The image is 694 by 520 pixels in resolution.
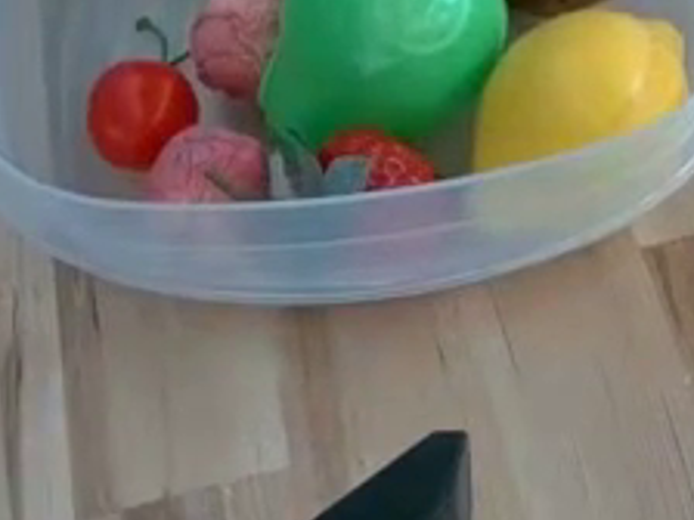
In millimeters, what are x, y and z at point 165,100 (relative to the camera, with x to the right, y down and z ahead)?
(-40, -37, 247)

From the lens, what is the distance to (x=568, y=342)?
0.22 m

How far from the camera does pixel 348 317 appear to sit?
23.0 centimetres

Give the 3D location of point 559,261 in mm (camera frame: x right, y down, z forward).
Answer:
(50, 0, 230)

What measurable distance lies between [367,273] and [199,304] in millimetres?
47

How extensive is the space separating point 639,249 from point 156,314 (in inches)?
4.36

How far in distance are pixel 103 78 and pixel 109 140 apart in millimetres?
16

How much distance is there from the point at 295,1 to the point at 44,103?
0.268 ft

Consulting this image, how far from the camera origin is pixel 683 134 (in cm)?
19.8

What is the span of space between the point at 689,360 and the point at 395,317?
0.218ft

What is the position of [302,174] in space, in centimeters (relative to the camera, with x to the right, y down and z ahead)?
(-0.9, -1.9, 23.1)

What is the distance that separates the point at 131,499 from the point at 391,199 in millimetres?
82

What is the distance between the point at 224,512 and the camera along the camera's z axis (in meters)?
0.21

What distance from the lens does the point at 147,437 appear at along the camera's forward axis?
222 mm

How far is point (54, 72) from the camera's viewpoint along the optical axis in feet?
0.91

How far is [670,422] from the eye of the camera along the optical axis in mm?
206

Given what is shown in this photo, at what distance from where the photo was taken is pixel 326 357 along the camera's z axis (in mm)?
226

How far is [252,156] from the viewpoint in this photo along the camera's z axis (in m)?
0.23
